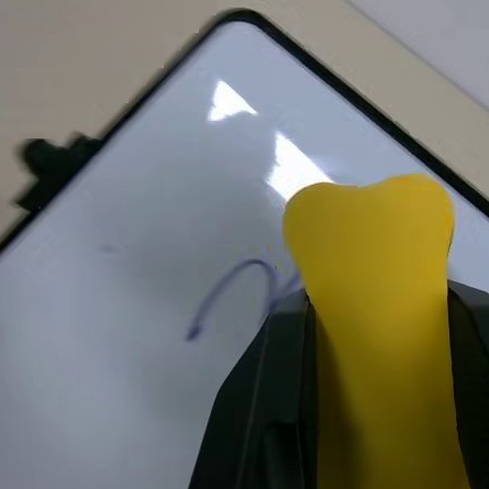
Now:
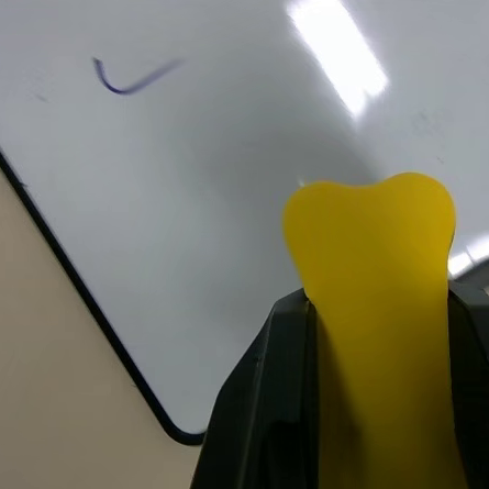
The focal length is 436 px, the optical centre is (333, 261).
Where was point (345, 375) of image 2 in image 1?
moved
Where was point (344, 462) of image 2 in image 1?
moved
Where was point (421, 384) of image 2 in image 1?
moved
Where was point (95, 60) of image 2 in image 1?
out of view
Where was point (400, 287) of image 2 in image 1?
moved
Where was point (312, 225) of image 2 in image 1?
moved
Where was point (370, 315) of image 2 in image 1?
moved
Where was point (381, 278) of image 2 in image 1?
moved
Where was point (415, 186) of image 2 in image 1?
moved
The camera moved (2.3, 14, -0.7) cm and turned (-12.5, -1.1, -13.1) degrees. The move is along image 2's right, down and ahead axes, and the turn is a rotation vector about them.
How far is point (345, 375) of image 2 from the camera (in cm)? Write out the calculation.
In image 1: it moved, so can't triangulate
Depth by eye: about 8.0 cm
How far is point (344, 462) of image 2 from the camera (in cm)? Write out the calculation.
In image 1: it moved, so can't triangulate
Depth by eye: about 7.9 cm
